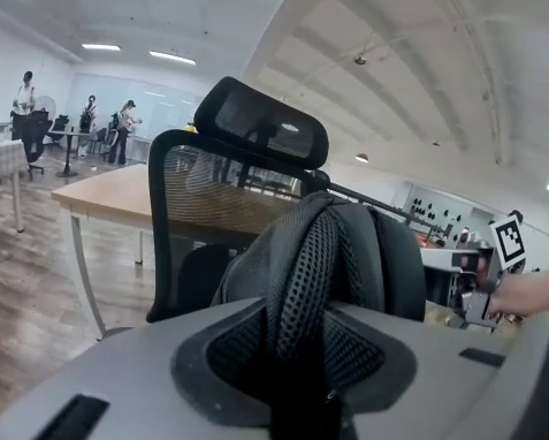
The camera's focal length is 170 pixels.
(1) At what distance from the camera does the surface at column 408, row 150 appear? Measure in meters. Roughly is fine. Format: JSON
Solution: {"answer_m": 4.97}
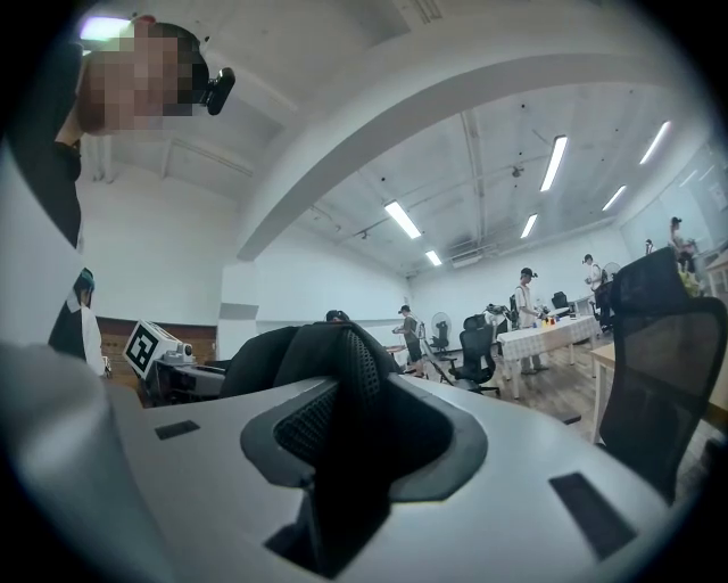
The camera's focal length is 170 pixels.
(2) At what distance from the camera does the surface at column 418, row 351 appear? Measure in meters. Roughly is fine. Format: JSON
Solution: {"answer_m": 3.39}
